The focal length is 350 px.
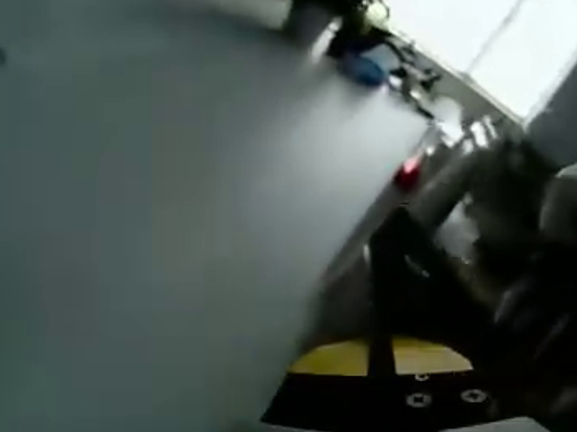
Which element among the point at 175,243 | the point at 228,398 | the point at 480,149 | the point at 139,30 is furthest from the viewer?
the point at 139,30

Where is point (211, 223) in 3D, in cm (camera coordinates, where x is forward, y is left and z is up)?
(28.9, 6.4, -0.7)

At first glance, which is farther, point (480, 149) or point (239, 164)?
point (239, 164)

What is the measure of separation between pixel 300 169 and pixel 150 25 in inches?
16.71

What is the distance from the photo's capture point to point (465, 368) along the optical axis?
0.076 meters

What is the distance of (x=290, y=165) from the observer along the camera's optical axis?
41.0cm

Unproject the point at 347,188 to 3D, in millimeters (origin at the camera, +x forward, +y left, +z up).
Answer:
(429, -72, 34)

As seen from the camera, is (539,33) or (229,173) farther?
(539,33)

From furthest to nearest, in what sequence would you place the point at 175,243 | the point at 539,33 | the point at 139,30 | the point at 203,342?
the point at 539,33 → the point at 139,30 → the point at 175,243 → the point at 203,342

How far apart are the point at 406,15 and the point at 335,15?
138.8cm

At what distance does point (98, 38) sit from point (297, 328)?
484 mm

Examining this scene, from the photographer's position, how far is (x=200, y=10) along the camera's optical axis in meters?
0.753

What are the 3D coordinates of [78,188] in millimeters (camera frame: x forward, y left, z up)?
(244, 171, 17)

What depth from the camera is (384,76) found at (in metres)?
0.929

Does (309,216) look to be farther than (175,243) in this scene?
Yes

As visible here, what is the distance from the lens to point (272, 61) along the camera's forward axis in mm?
680

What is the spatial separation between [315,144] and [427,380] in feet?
1.421

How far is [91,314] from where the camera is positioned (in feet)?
0.606

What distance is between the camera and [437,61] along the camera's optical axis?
1952 mm

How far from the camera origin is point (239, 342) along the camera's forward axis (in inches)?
8.53

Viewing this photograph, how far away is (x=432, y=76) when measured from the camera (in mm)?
1330

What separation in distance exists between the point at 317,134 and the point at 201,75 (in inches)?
7.83

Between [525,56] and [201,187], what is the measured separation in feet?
7.565
